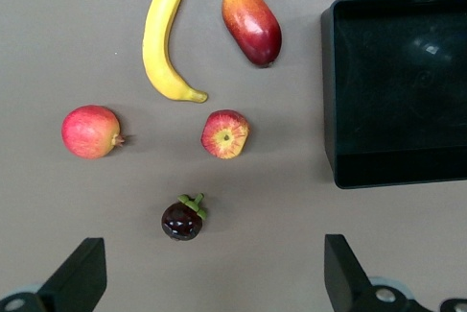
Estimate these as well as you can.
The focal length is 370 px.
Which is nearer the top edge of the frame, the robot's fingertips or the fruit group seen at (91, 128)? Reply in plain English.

The fruit group seen at (91, 128) is nearer the top of the frame than the robot's fingertips.

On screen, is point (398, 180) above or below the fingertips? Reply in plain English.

Point (398, 180) appears above the fingertips in the camera image.

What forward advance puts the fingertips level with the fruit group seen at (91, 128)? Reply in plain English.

Counting only the direction the gripper points, the fruit group seen at (91, 128) is ahead of the jaw tips by 351 millimeters.

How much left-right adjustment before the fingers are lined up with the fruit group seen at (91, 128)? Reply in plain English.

The left/right gap between the gripper fingers and the fruit group seen at (91, 128) measures 197 millimeters left.

